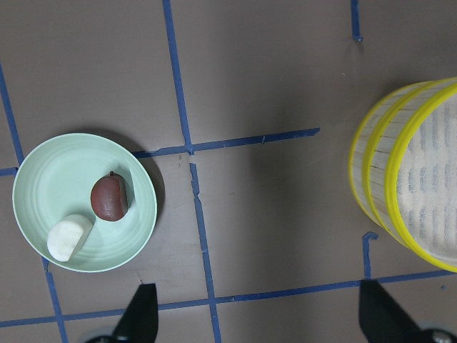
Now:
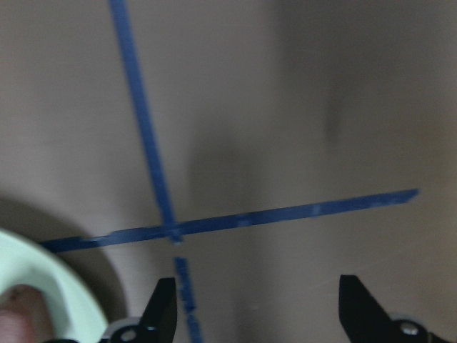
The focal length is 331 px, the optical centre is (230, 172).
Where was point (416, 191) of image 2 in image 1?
[318, 129]
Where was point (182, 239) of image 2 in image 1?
[194, 153]
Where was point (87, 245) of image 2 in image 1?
[146, 155]
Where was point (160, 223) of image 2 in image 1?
[183, 144]
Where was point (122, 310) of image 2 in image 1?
[162, 193]
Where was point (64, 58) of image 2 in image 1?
[140, 61]
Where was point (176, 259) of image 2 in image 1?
[190, 164]
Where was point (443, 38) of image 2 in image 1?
[325, 49]
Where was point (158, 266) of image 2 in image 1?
[181, 167]
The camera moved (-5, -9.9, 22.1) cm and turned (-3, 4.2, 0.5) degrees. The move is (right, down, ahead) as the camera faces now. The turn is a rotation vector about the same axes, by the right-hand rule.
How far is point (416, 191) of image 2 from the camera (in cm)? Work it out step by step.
Match in image 1: (318, 129)
Lens distortion: small
With the camera's turn undone = (318, 129) rotated by (3, -4.2, -0.5) degrees = (293, 111)
Parallax in x = 293 - 416 = -123 px
Pixels from centre = 293 - 230 = 63 px
Depth = (focal length * move right - pixels from centre * move ahead) / parallax = (331 * (-5) - 63 * 22.1) / (-123) = (-1655 - 1392.3) / (-123) = -3047.3 / (-123) = 24.8 cm
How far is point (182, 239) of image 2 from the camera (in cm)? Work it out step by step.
Match in image 1: (194, 153)
Lens distortion: small
With the camera's turn undone = (194, 153) rotated by (3, -4.2, -0.5) degrees = (169, 136)
Parallax in y = 136 - 239 = -103 px
Pixels from centre = 136 - 172 = -36 px
Depth = (focal length * move down - pixels from centre * move ahead) / parallax = (331 * (-9.9) - (-36) * 22.1) / (-103) = (-3276.9 - (-795.6)) / (-103) = -2481.3 / (-103) = 24.1 cm
